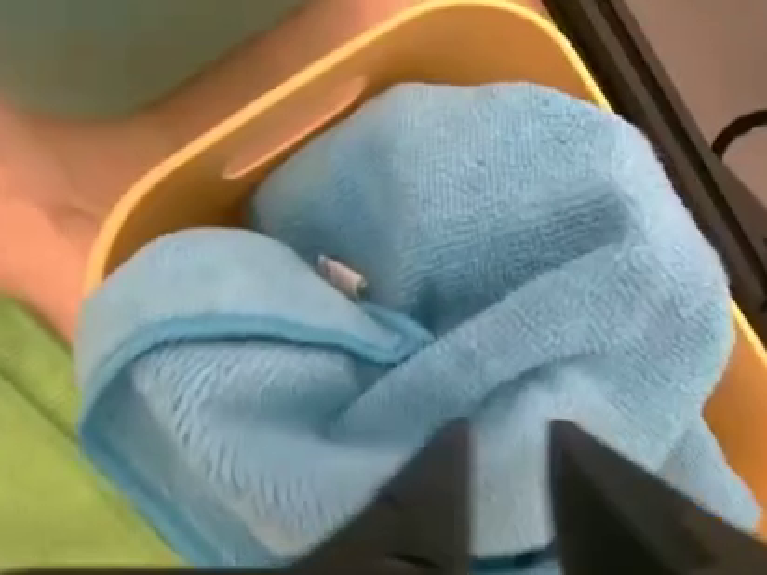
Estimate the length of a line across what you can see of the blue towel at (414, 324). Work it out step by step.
Physical size ~ 14.3 cm
Edges: (78, 365), (725, 288)
Size in pixels = sqrt((725 - 78)**2 + (365 - 288)**2) = 652 px
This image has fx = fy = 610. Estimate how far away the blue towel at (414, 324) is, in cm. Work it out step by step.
Distance = focal length * physical size / size in pixels = 610 * 14.3 / 652 = 13.4 cm
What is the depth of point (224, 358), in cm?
11.9
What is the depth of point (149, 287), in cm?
12.1
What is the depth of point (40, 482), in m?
0.19
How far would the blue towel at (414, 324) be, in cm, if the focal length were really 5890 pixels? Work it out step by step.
Distance = focal length * physical size / size in pixels = 5890 * 14.3 / 652 = 129.2 cm
